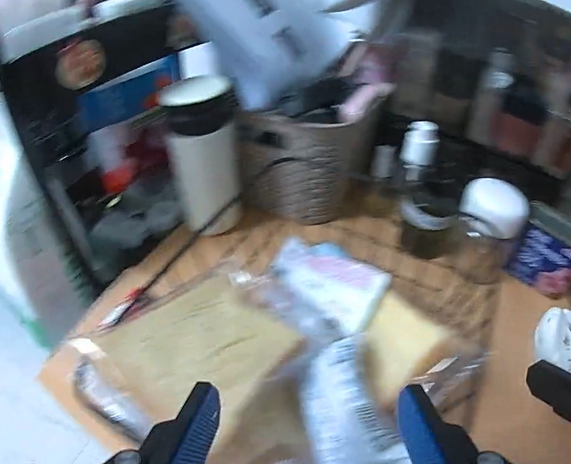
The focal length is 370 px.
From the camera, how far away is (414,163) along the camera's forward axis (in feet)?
1.279

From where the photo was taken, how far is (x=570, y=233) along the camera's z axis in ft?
1.126

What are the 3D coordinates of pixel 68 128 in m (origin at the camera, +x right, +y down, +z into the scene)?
(-0.478, -0.245, 0.682)

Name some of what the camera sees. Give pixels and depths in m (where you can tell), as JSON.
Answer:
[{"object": "black wire basket", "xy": [465, 311]}, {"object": "blue tin", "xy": [545, 252], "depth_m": 0.337}, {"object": "woven basket", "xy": [305, 169], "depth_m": 0.388}, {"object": "white-lidded jar", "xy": [491, 216], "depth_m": 0.320}, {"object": "white packet", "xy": [346, 429], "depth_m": 0.168}]

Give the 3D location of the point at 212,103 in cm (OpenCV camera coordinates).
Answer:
(-6.8, -12.2, 32.2)

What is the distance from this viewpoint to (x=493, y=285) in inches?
14.84

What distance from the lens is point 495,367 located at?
0.972ft

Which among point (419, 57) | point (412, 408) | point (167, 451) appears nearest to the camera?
point (167, 451)

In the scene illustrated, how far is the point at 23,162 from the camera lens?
0.268 m

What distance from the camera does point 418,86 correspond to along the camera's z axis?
387 millimetres

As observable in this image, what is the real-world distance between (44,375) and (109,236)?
23.6 cm

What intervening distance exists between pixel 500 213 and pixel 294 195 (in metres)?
0.228

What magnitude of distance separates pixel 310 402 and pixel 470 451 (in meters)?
0.142

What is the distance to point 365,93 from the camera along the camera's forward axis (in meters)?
0.394

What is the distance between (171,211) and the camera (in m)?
0.464

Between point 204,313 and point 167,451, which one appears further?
point 204,313

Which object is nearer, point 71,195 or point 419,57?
point 419,57

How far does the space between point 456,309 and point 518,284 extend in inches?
4.28
